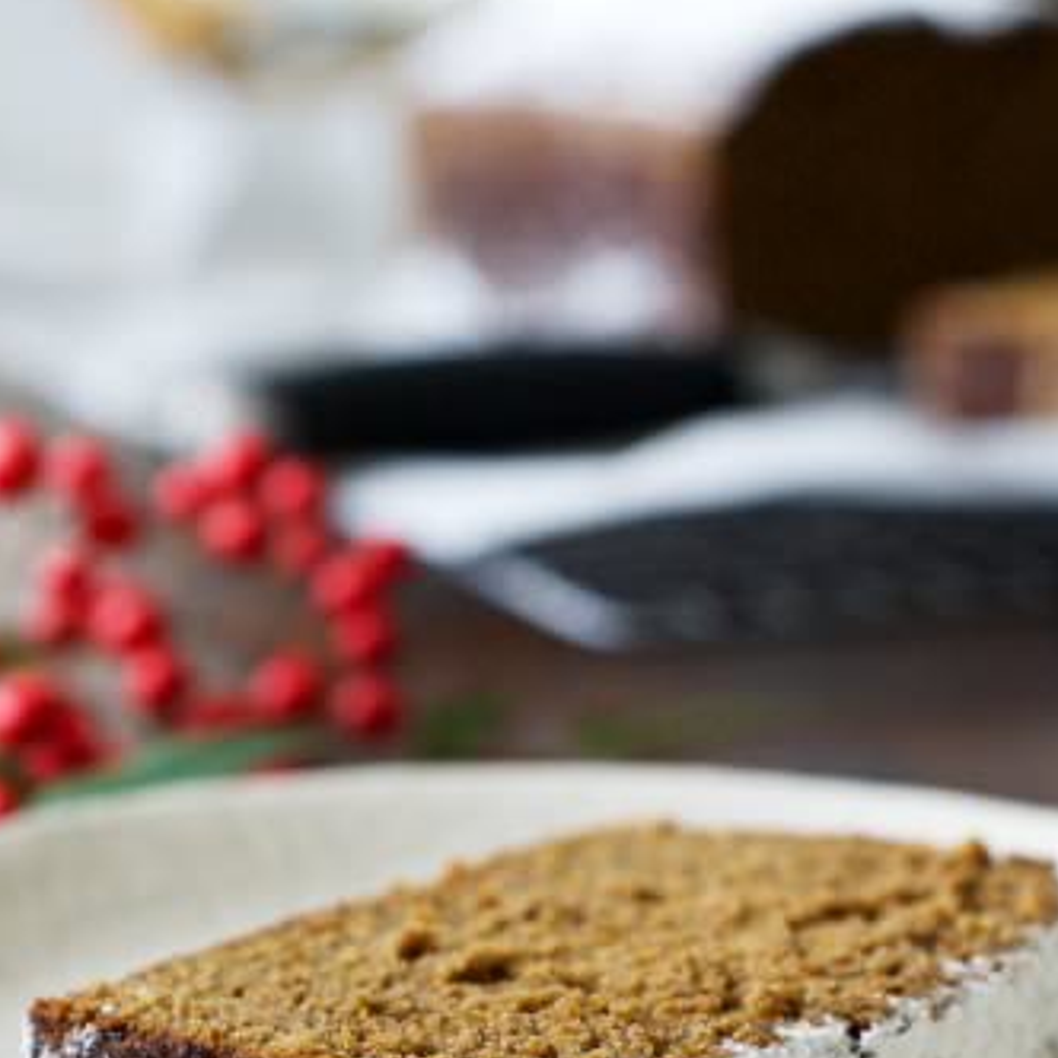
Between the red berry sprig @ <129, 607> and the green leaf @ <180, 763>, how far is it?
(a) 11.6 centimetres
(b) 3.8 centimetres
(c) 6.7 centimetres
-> c
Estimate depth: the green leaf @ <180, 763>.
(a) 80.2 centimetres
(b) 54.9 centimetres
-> b
